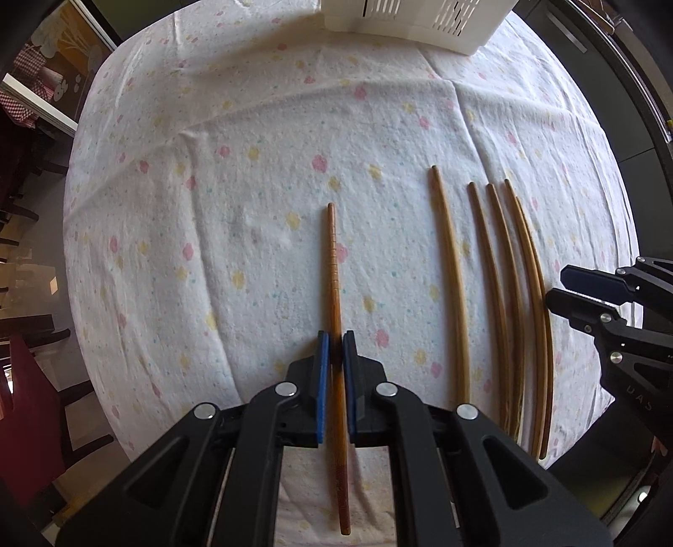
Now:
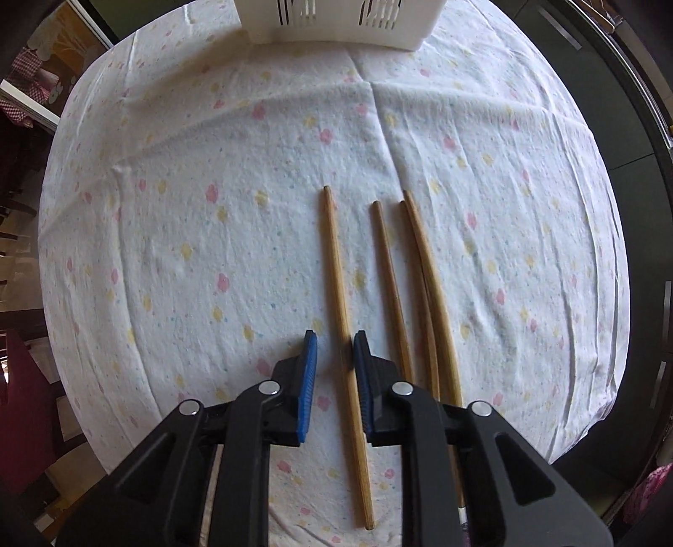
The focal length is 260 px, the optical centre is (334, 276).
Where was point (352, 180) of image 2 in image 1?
[450, 163]
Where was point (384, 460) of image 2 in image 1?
hidden
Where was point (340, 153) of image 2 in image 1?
[437, 139]
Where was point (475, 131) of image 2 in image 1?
[527, 129]
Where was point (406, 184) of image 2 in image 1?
[489, 170]
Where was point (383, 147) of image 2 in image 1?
[468, 138]
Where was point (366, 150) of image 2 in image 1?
[457, 138]
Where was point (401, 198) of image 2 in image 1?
[487, 181]
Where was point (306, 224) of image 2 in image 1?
[419, 198]
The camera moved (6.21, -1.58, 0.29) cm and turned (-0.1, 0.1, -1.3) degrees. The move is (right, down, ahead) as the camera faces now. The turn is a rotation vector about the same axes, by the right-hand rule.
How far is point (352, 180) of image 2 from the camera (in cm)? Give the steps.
Match in image 1: (450, 163)
Lens distortion: too large to triangulate
Depth ≈ 13.2 cm
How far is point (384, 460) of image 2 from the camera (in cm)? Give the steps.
Match in image 1: hidden, so can't triangulate
Depth ≈ 13.0 cm
